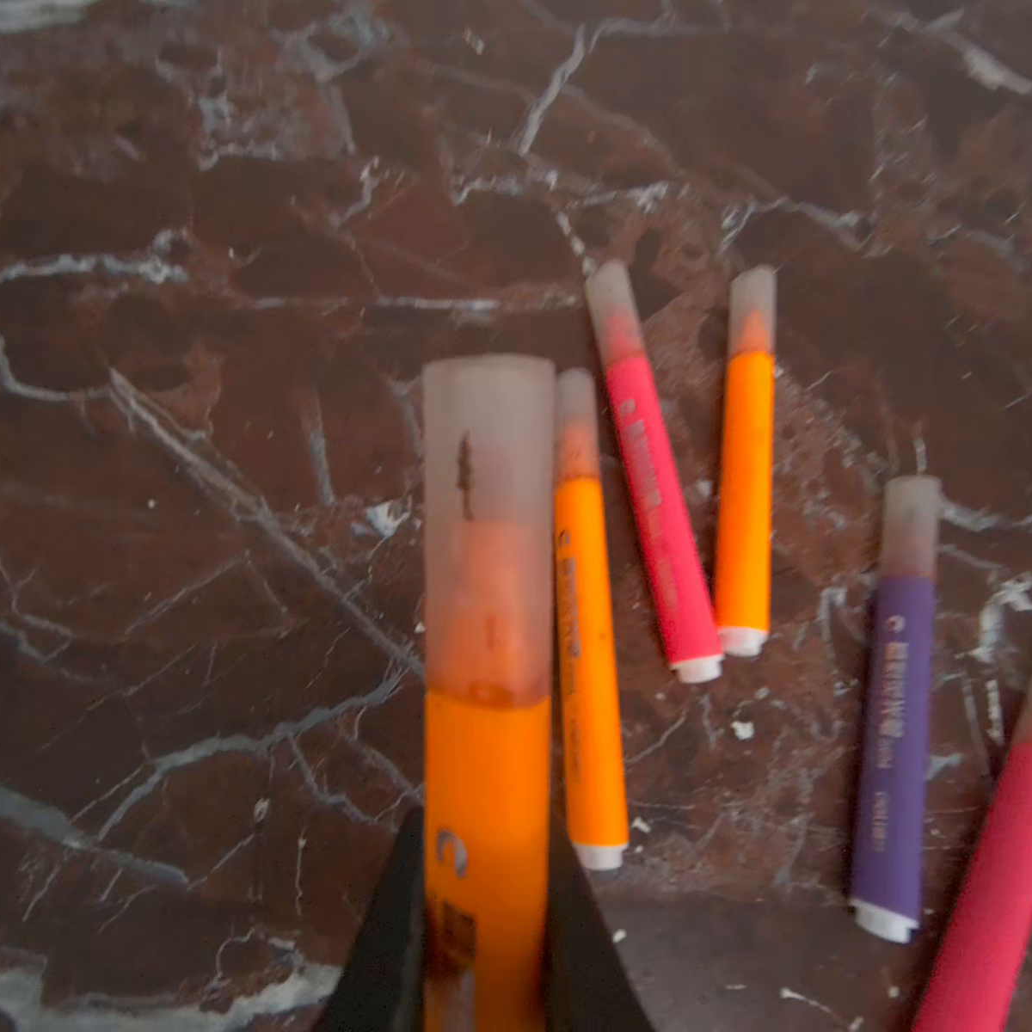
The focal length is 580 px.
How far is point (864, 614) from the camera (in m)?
0.194
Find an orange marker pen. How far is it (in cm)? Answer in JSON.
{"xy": [486, 406], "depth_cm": 6.1}
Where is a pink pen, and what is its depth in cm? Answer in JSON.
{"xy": [635, 402], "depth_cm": 18.8}
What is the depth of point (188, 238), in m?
0.193
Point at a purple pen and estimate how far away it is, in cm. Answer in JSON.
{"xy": [905, 599], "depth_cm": 18.5}
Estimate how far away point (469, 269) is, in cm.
20.9
